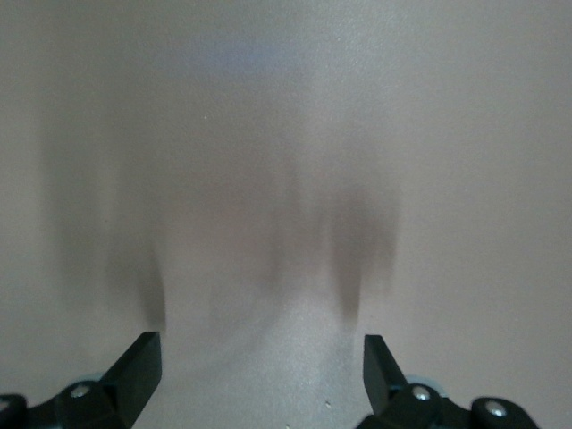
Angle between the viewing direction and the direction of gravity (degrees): 8 degrees
